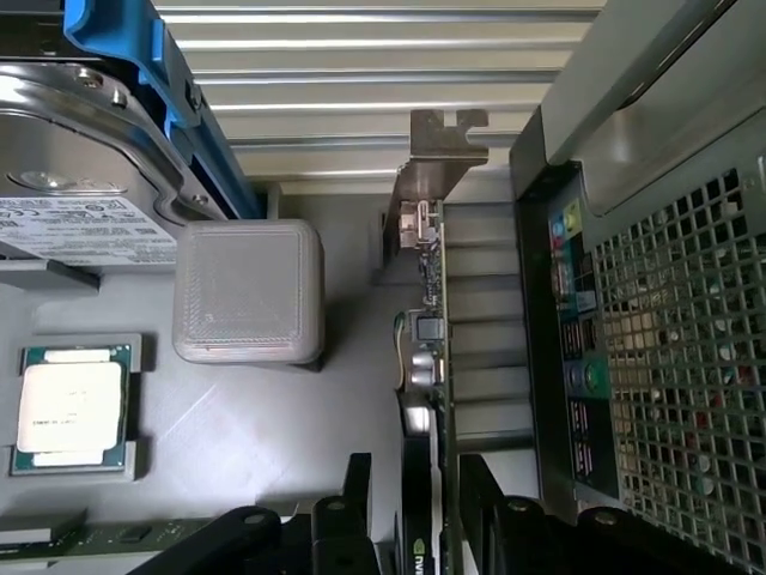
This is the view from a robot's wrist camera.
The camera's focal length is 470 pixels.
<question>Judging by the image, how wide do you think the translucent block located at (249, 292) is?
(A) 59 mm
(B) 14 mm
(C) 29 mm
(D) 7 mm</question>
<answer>(C)</answer>
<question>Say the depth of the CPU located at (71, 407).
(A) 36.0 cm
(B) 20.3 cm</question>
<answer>(B)</answer>
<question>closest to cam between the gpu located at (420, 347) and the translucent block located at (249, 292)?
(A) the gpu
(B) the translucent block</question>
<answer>(B)</answer>
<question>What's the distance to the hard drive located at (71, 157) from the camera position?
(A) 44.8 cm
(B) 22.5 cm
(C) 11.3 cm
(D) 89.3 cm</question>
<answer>(C)</answer>
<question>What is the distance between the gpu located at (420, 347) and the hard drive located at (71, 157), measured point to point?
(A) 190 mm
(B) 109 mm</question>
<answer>(B)</answer>
